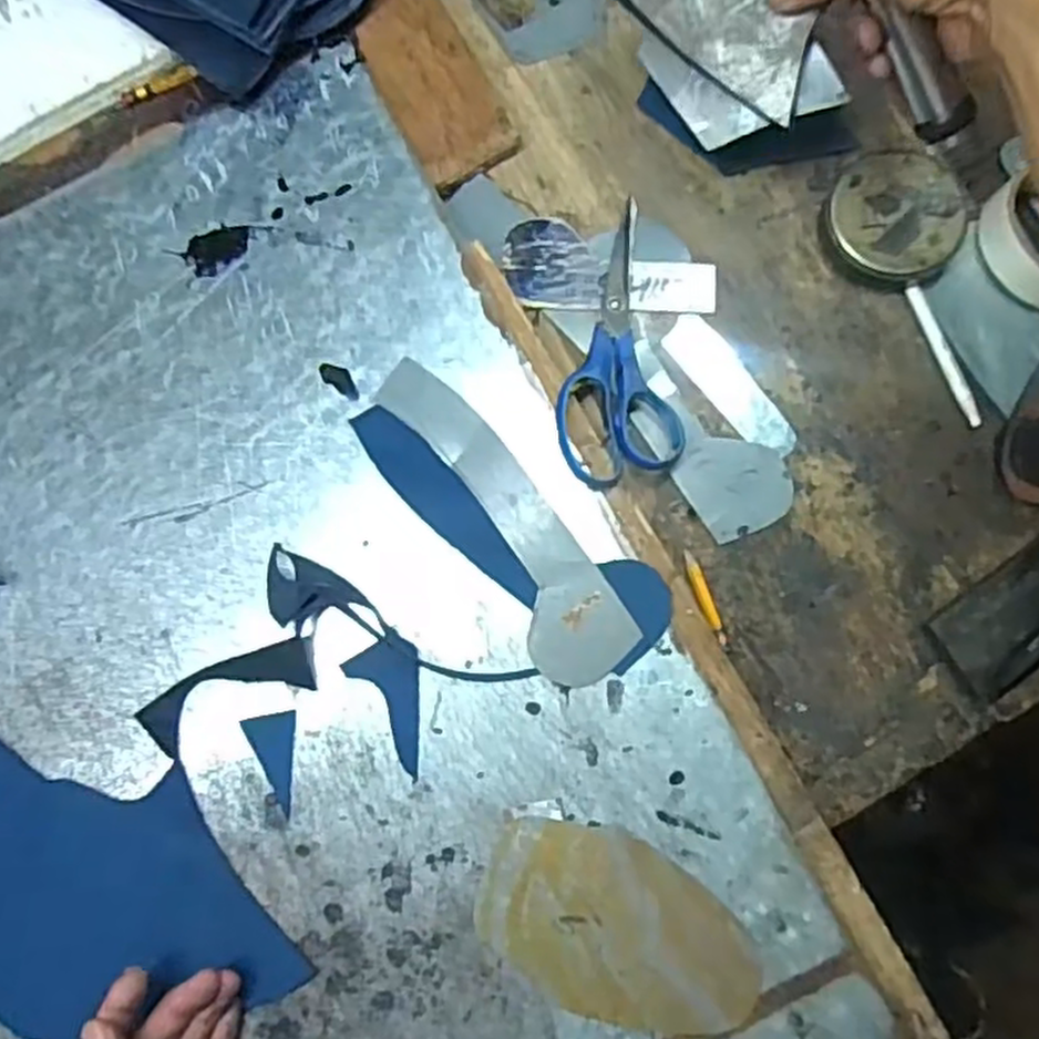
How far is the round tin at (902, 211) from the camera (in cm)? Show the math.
Edges: (818, 219), (968, 219)
True size across the view ≈ 8.7 cm
Size in the image = 968 - 818 = 150 px
Focal length ≈ 850 px
Distance = focal length × true size / size in the image = 850 × 8.7 / 150 = 49.3 cm
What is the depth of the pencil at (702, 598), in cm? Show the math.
Edges: (686, 551), (723, 645)
True size across the view ≈ 5.7 cm
Size in the image = √((723 - 686)² + (645 - 551)²) = 101 px
Distance = focal length × true size / size in the image = 850 × 5.7 / 101 = 48.0 cm
